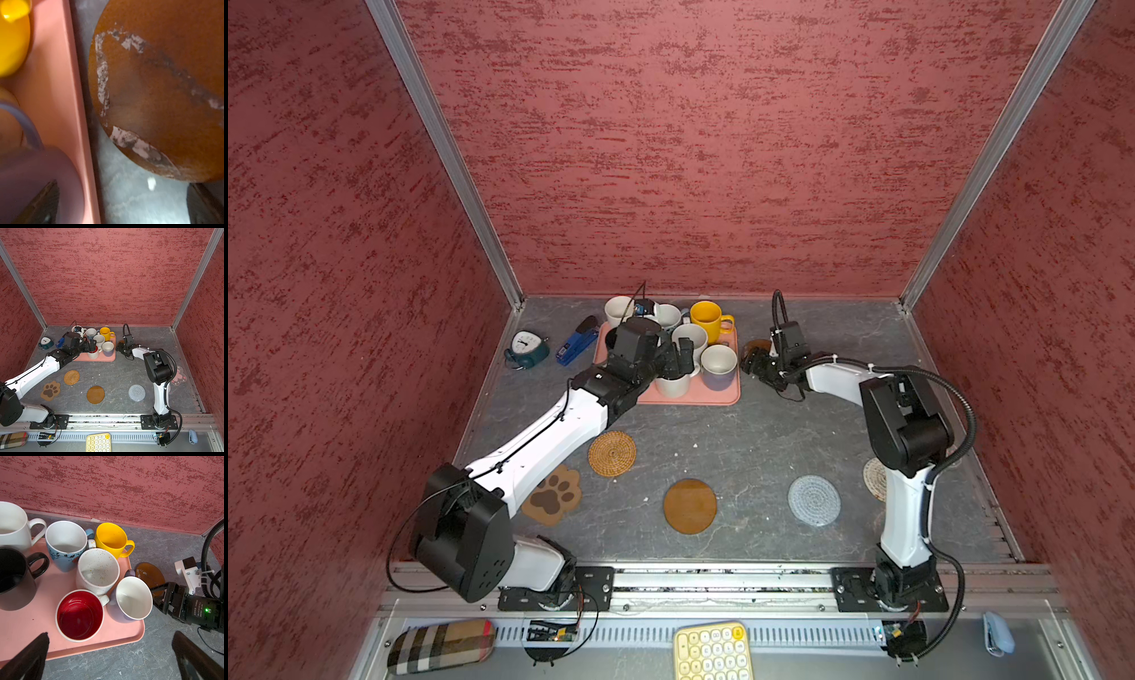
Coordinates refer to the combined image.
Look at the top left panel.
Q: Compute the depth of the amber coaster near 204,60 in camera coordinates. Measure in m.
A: 0.075 m from the camera.
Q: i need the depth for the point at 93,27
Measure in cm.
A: 12.4 cm or so.
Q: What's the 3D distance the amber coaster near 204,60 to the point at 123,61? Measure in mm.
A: 42 mm
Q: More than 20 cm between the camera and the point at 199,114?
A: No
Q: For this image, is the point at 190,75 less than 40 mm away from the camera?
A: No
